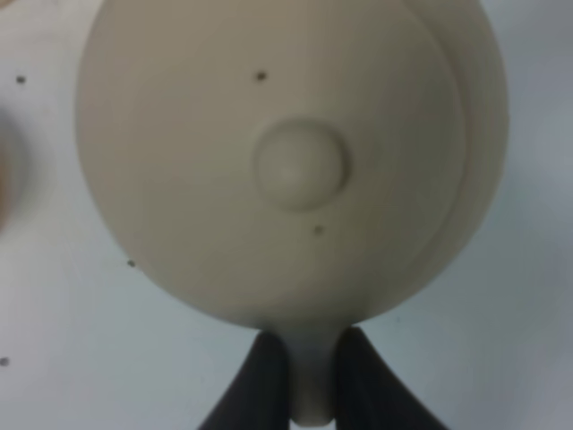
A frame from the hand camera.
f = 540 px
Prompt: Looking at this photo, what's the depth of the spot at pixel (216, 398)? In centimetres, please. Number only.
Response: 24

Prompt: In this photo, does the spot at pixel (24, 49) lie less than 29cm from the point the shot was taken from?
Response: yes

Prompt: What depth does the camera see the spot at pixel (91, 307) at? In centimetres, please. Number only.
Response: 23

